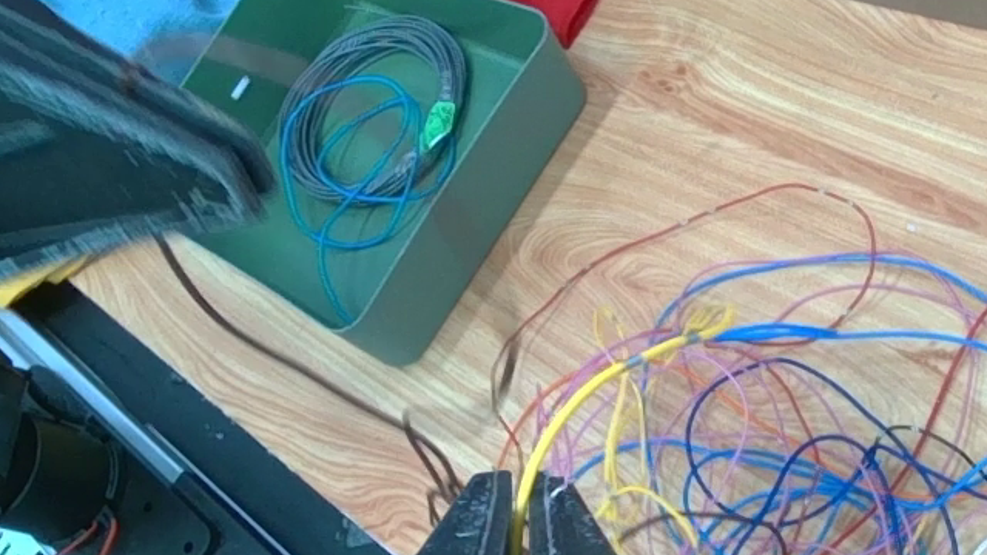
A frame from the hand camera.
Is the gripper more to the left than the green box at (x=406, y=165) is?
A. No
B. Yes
A.

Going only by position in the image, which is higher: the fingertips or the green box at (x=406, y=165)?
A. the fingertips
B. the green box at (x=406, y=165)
B.

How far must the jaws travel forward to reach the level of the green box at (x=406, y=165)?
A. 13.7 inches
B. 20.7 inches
A.

